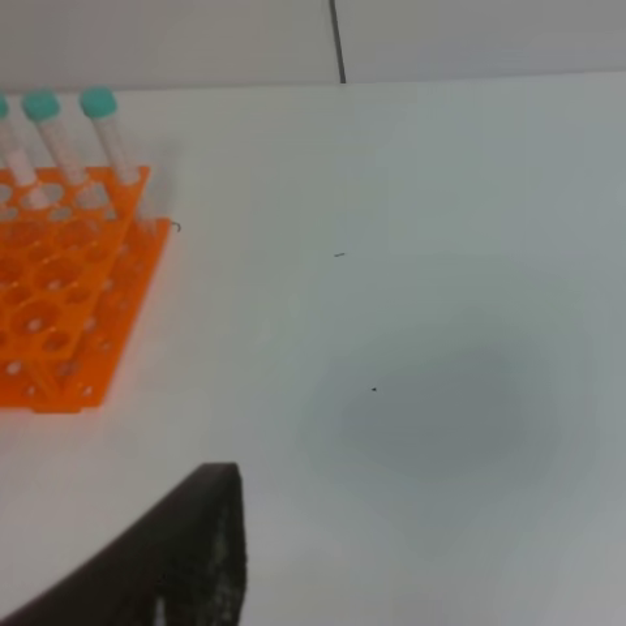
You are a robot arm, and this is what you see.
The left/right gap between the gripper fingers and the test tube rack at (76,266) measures seven inches left.
